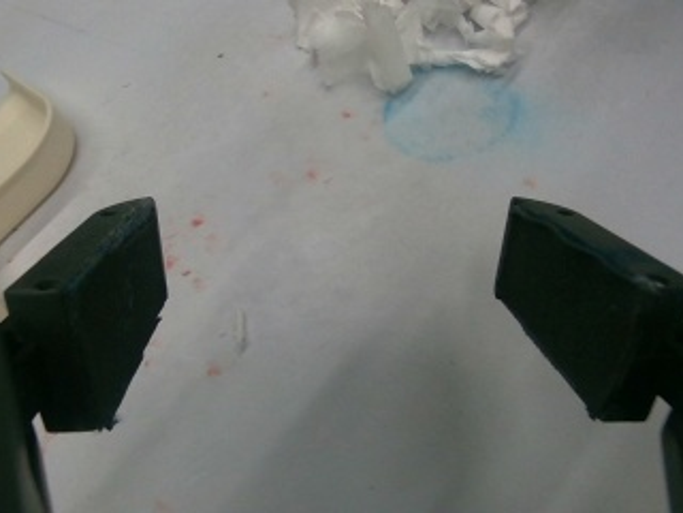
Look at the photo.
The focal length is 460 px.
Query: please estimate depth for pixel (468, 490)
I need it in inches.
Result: 4.2 in
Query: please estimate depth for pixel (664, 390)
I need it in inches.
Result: 2.8 in
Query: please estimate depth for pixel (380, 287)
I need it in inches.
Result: 5.4 in
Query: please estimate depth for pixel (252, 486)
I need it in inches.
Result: 4.6 in
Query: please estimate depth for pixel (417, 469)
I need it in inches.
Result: 4.4 in
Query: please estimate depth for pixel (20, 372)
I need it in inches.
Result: 2.6 in
